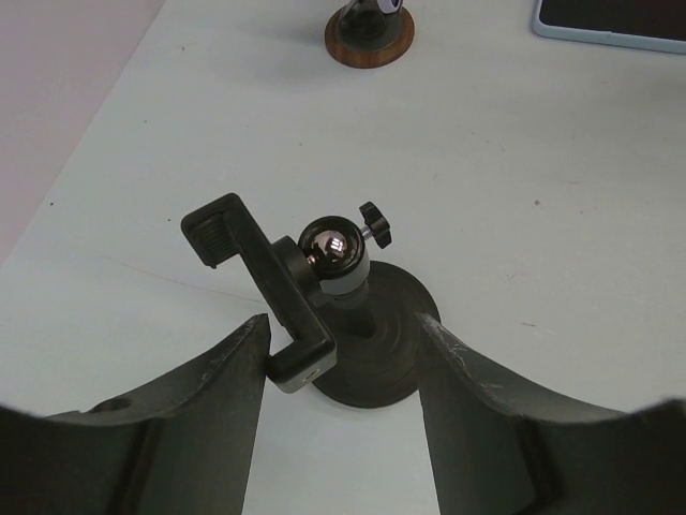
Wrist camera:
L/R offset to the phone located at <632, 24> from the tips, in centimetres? 27.1 cm to the right
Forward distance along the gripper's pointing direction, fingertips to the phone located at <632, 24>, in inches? ~13.2 in
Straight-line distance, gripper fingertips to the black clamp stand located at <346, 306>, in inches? ~2.5 in
